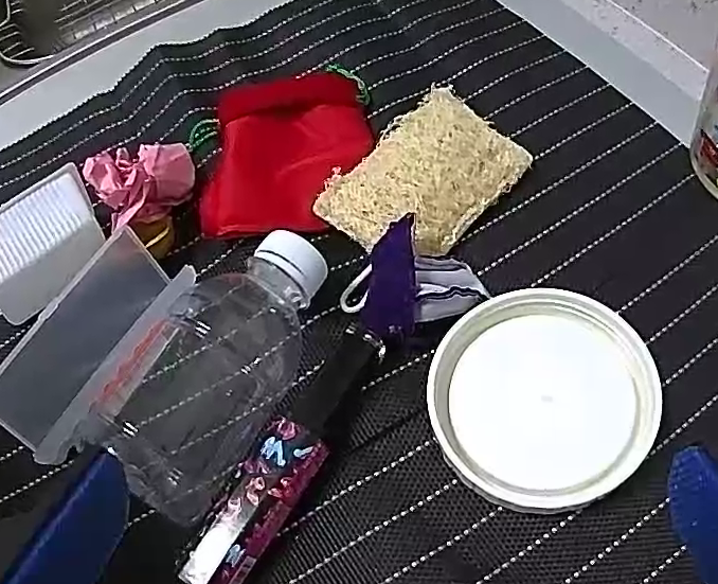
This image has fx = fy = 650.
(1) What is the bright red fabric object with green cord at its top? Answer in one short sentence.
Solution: It is a drawstring pouch.
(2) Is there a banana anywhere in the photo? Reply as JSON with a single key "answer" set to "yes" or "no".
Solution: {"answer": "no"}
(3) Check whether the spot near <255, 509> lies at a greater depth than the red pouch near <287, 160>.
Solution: No.
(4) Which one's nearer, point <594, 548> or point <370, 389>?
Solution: Point <594, 548>.
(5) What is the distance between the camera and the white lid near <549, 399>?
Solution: ~25.7 cm.
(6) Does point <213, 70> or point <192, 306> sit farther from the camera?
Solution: Point <213, 70>.
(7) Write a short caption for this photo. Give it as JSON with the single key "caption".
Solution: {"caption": "Assorted household items laid out on a black mat with white dotted lines"}
